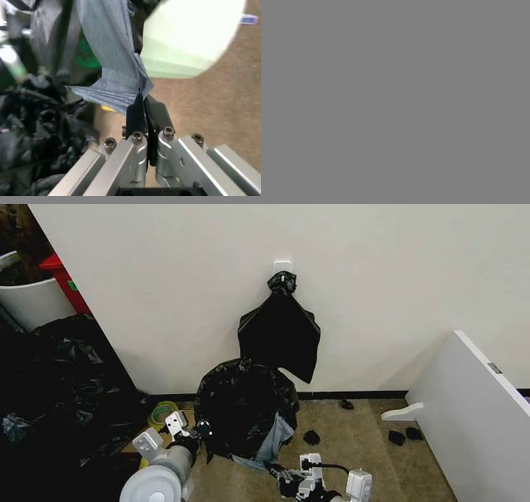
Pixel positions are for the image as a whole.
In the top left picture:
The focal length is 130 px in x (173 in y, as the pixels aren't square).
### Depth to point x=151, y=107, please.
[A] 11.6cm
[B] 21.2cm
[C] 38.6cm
[A] 11.6cm

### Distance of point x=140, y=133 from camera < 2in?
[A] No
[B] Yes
[A] No

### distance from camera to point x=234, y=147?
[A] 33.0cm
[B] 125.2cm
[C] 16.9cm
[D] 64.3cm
[A] 33.0cm

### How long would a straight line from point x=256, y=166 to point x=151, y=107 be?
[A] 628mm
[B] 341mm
[B] 341mm

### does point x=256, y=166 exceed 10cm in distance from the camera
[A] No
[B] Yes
[B] Yes

